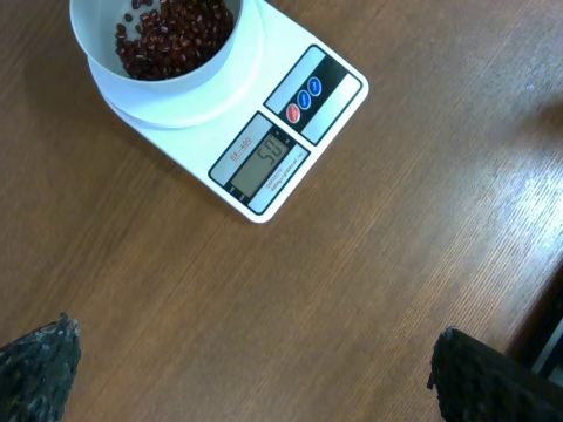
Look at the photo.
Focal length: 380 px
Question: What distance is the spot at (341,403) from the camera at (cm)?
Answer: Approximately 30.8 cm.

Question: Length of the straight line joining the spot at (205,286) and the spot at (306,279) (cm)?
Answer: Approximately 8.5 cm.

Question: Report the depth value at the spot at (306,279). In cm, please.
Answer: Approximately 31.9 cm.

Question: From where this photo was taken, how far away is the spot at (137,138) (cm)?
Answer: Approximately 33.3 cm.

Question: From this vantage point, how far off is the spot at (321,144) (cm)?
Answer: Approximately 31.7 cm.

